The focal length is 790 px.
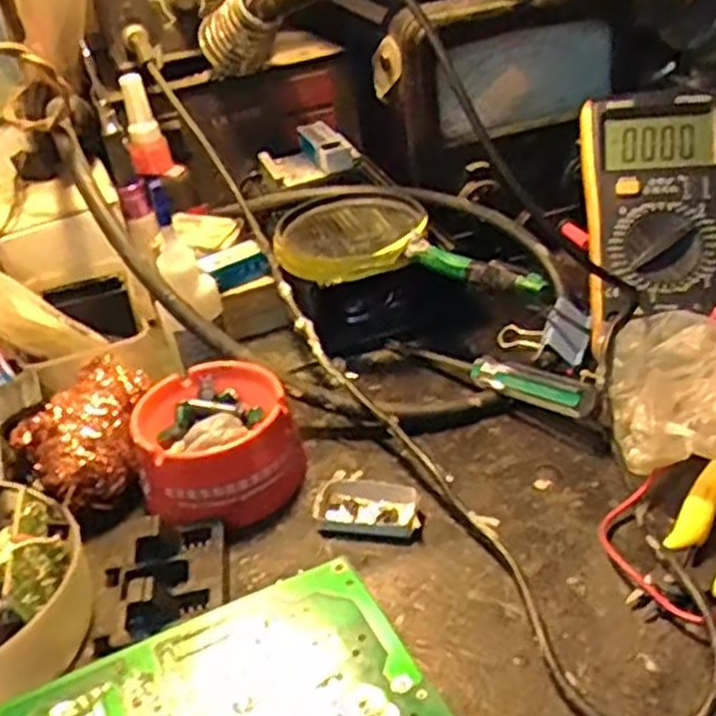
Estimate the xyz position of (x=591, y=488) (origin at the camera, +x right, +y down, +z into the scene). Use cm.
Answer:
(11.7, 6.5, 39.5)

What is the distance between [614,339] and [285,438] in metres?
0.196

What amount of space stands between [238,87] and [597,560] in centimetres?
44.8

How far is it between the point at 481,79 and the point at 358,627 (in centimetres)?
38.0

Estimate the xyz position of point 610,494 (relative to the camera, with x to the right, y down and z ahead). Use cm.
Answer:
(12.5, 6.7, 39.1)

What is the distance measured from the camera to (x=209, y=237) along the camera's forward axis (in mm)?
559

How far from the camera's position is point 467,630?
1.100 ft

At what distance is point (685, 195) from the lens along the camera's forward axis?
461 millimetres

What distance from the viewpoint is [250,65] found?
58.1 cm

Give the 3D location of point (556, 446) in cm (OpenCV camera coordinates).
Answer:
(10.6, 4.7, 42.3)

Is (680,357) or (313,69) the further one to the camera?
(313,69)

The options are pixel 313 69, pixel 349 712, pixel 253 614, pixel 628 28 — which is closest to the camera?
pixel 349 712

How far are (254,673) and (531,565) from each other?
0.447 feet

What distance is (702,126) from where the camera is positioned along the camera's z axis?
47.5cm

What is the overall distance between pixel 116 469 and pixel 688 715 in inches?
11.18

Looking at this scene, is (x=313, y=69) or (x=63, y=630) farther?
(x=313, y=69)

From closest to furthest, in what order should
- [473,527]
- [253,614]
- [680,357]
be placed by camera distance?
1. [253,614]
2. [473,527]
3. [680,357]

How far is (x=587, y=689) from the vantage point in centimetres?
30.7

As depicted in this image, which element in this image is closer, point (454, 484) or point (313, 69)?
point (454, 484)

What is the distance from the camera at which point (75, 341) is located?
454 mm

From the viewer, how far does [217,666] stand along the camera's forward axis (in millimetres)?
292

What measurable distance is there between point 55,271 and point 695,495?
40.9cm

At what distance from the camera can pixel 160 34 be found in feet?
1.946
